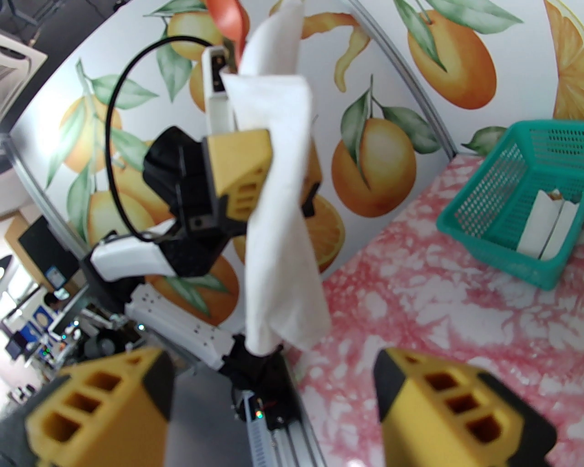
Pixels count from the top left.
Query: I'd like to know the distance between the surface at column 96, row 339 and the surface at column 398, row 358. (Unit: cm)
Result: ~104.2 cm
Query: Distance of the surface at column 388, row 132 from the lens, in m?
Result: Depth: 0.790 m.
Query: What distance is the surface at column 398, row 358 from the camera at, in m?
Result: Its depth is about 0.078 m.
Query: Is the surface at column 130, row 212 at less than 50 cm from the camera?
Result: No.
